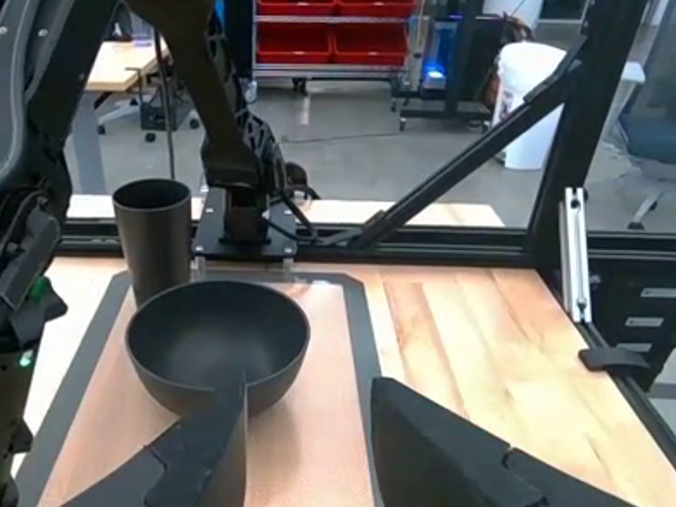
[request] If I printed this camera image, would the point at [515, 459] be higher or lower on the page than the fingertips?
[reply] lower
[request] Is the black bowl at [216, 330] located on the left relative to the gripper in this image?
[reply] yes
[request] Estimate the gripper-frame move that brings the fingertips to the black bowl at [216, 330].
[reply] 0.054 m to the left, 0.140 m down, 0.388 m forward
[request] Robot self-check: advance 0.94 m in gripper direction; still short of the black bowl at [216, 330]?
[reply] no
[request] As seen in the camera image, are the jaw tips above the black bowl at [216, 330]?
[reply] no
